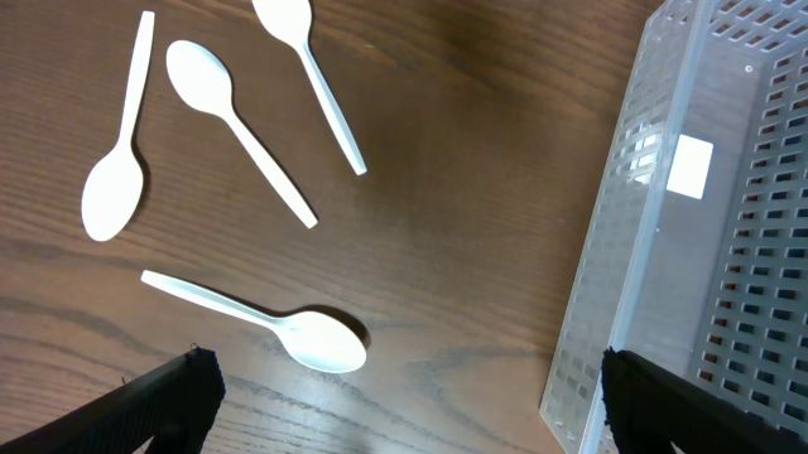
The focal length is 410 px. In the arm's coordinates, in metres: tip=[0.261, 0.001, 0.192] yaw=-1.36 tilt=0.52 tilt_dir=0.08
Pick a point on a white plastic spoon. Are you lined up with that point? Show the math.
White plastic spoon: at (287, 27)
Spot straight below the gripper: (384, 291)
Error right in the image ≈ -0.073 m
Error up in the image ≈ 0.190 m
Image right, in the arm's axes = (cos(yaw), sin(yaw)) = (cos(-1.36), sin(-1.36)) = (0.209, -0.978)
Image up, in the arm's axes = (-sin(yaw), cos(yaw)) = (0.978, 0.209)
Move = error right × image right + error up × image up = -0.073 × (0.209, -0.978) + 0.190 × (0.978, 0.209) = (0.171, 0.111) m
Target = tip + move = (0.261, 0.001) + (0.171, 0.111) = (0.432, 0.112) m
Distance to move = √(0.171² + 0.111²) = 0.204 m
Lined up (within 0.02 m)? 0.204 ≥ 0.02, so no
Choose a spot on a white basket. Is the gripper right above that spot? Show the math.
White basket: at (688, 296)
Spot straight below the gripper: (384, 291)
Error right in the image ≈ 0.231 m
Error up in the image ≈ -0.003 m
Image right, in the arm's axes = (cos(yaw), sin(yaw)) = (cos(-1.36), sin(-1.36)) = (0.209, -0.978)
Image up, in the arm's axes = (-sin(yaw), cos(yaw)) = (0.978, 0.209)
Move = error right × image right + error up × image up = 0.231 × (0.209, -0.978) + (-0.003) × (0.978, 0.209) = (0.045, -0.227) m
Target = tip + move = (0.261, 0.001) + (0.045, -0.227) = (0.306, -0.226) m
Distance to move = √(0.045² + (-0.227)²) = 0.231 m
Lined up (within 0.02 m)? 0.231 ≥ 0.02, so no
